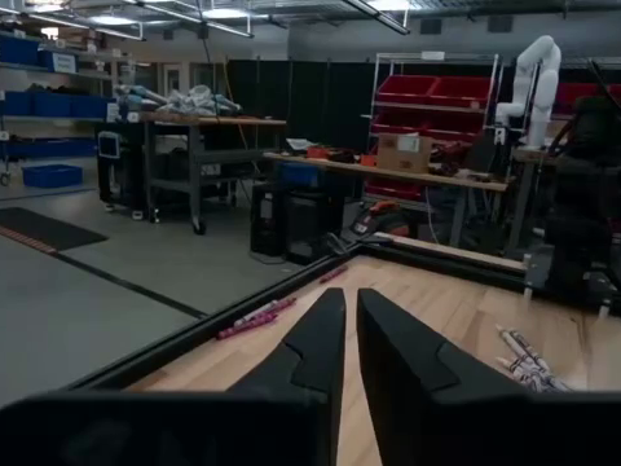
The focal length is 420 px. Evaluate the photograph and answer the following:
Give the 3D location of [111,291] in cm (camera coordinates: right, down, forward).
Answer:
(-119.7, 35.6, 254.0)

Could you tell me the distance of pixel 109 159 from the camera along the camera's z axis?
4.003 m

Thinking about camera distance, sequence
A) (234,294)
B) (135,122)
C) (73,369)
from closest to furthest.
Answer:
(73,369), (234,294), (135,122)

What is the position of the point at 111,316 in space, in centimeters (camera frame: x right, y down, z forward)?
(-106.0, 44.6, 224.6)

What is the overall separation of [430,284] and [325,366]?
0.673 meters

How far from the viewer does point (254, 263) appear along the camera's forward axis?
124.25 inches

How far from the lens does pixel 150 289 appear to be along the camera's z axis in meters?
2.590

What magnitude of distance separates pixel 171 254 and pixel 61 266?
0.728 m

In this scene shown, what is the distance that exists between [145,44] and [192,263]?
158.42 inches

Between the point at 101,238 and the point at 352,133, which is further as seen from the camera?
the point at 352,133

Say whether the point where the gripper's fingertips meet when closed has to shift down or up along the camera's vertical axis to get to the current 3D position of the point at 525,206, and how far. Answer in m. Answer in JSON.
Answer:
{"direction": "up", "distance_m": 0.178}

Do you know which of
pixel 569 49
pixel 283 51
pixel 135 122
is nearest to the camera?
pixel 135 122

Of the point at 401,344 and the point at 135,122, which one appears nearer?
the point at 401,344

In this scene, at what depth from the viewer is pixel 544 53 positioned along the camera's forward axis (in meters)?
2.270

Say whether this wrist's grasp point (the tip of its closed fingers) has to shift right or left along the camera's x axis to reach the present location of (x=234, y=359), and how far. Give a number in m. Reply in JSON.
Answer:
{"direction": "left", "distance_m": 0.094}

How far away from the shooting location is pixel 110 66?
18.148 ft

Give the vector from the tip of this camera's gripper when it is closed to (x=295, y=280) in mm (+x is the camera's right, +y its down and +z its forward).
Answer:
(-35, 53, 538)

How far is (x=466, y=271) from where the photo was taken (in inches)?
28.93

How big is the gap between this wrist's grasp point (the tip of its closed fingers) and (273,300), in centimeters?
49.1

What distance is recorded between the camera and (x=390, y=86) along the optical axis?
13.617 feet

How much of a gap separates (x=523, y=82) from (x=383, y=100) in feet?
6.051

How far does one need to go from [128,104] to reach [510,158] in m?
3.251

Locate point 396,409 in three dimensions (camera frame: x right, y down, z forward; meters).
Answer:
(0.016, 0.032, 0.075)

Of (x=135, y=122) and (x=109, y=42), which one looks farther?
(x=109, y=42)

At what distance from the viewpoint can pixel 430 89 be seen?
3.923m

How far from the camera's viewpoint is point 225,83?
5.253m

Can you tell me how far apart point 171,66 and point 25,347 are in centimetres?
446.0
